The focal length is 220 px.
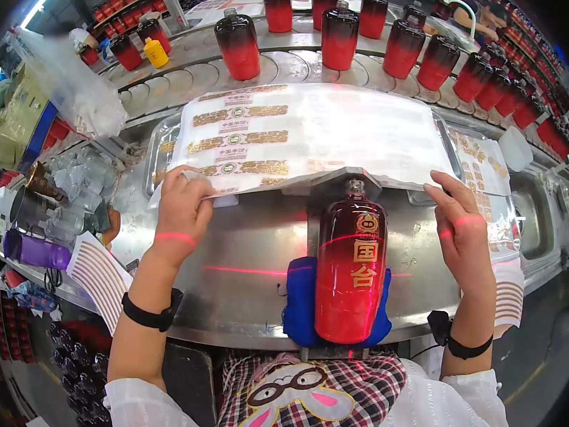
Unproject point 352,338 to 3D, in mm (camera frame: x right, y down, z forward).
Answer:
(83, 146, 221)

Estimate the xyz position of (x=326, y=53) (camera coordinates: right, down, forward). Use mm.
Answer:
(107, -391, 425)

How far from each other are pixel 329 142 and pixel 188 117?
0.955 ft

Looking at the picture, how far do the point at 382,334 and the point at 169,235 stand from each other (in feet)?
1.101

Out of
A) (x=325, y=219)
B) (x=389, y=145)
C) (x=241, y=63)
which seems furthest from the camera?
(x=241, y=63)

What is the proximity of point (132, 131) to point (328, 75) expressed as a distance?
0.550 m

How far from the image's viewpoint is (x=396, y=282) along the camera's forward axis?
32.8cm

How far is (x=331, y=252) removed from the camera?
0.241 metres

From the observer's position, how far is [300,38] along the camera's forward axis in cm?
50.1

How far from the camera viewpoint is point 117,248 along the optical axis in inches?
14.89

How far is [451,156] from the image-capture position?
0.339 m

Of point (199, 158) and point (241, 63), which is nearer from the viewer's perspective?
point (199, 158)

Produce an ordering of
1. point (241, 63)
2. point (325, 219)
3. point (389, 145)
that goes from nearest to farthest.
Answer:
1. point (325, 219)
2. point (389, 145)
3. point (241, 63)

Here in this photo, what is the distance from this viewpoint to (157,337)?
9.09 inches

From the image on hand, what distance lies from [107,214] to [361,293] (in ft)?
1.763

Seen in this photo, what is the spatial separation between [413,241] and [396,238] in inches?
1.43

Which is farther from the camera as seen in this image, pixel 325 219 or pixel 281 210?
pixel 281 210

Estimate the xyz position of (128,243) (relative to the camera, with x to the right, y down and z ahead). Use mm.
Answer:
(-335, 60, 382)

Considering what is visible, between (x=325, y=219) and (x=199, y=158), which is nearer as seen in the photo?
(x=325, y=219)

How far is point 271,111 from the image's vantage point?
1.254 ft

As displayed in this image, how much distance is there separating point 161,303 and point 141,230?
0.720ft

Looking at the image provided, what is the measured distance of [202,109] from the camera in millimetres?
398

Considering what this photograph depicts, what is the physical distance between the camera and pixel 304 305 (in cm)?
28.3
